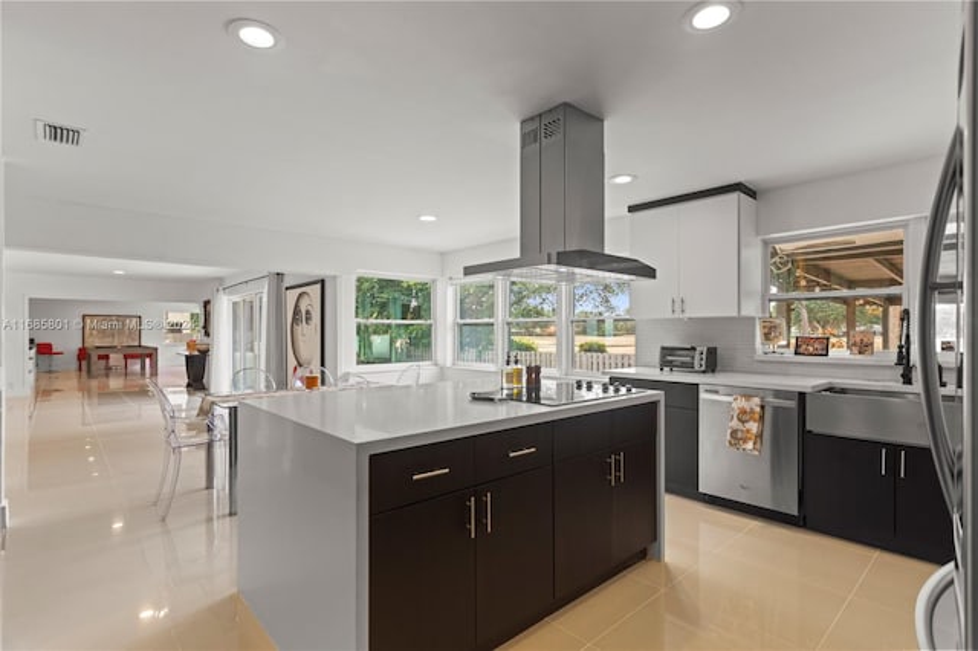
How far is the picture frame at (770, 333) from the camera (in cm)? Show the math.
Edge pixels: (772, 317), (772, 353)
Real span ≈ 29.3 cm
Span in pixels = 353 - 317 = 36 px
Focal length ≈ 510 px
Depth = focal length * real span / span in pixels = 510 * 29.3 / 36 = 415.1 cm
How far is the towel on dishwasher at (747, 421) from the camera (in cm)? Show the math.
Edge pixels: (748, 395), (743, 452)
Real span ≈ 39.0 cm
Span in pixels = sqrt((748 - 743)^2 + (452 - 395)^2) = 57 px
Depth = focal length * real span / span in pixels = 510 * 39.0 / 57 = 348.9 cm
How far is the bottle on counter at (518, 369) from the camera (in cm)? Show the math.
Edge pixels: (517, 351), (517, 386)
Real span ≈ 20.4 cm
Span in pixels = 386 - 351 = 35 px
Depth = focal length * real span / span in pixels = 510 * 20.4 / 35 = 297.3 cm
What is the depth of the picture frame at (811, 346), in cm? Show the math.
Edge pixels: (794, 346), (829, 346)
Real span ≈ 27.3 cm
Span in pixels = 829 - 794 = 35 px
Depth = focal length * real span / span in pixels = 510 * 27.3 / 35 = 397.8 cm
